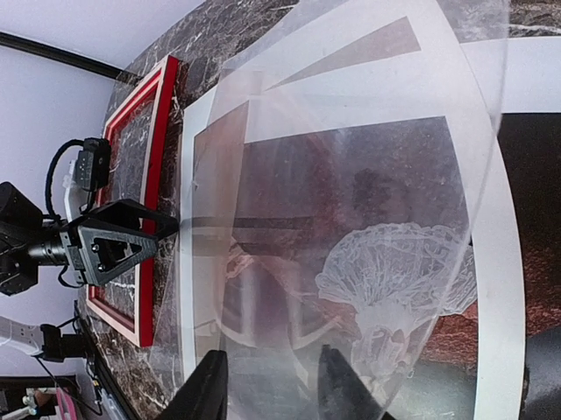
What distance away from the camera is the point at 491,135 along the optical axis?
0.415 feet

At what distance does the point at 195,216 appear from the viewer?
308 mm

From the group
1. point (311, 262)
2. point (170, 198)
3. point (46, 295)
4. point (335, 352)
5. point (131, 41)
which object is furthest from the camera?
point (46, 295)

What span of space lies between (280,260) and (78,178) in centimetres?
22.5

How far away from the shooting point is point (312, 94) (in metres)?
0.219

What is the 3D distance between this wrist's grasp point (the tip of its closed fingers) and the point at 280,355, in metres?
0.122

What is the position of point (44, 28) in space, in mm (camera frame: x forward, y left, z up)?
(518, 590, 472)

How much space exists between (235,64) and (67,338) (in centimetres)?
71.4

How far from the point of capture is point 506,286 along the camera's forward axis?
0.369 feet

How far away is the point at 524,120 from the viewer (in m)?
0.113

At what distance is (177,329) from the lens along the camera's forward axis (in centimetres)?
31.2

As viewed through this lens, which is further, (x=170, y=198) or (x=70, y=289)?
(x=70, y=289)

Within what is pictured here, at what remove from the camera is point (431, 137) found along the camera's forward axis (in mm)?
151

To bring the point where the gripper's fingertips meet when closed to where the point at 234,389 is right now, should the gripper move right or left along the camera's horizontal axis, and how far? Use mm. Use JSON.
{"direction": "left", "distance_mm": 34}

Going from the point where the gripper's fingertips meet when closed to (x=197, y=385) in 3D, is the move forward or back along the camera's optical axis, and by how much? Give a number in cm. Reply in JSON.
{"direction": "back", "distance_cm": 2.6}

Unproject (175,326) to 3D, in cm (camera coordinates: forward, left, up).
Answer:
(31.5, 11.1, -13.3)

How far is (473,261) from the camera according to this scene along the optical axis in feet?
0.416

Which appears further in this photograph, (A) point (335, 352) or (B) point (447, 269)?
(A) point (335, 352)

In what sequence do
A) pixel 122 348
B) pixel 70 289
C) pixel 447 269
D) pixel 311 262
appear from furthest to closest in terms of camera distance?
pixel 70 289
pixel 122 348
pixel 311 262
pixel 447 269

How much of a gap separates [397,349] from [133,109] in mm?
601

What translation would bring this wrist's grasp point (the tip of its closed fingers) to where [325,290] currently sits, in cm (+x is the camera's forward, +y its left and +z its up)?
(9.2, -3.3, 0.1)

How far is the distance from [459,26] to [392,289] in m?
0.171

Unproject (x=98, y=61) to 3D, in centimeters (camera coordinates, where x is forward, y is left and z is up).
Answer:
(72.4, 52.4, 45.0)

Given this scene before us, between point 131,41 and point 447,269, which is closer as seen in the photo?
point 447,269

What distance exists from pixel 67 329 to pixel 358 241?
3.179 feet

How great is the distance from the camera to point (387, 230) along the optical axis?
163 mm

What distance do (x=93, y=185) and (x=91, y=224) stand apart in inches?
1.86
